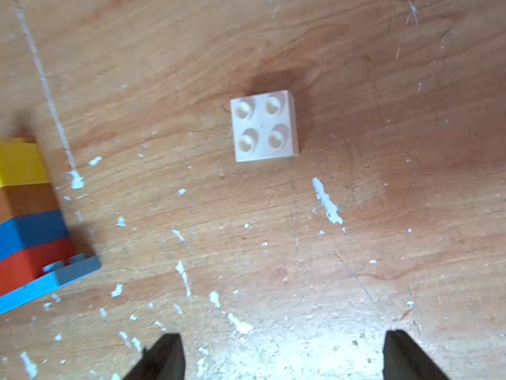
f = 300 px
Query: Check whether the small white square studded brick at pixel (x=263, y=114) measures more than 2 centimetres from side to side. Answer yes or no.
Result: Yes
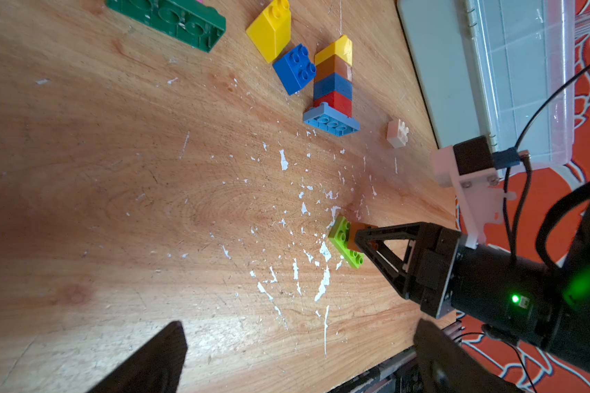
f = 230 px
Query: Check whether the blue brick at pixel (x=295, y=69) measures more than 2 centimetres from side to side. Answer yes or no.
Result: Yes
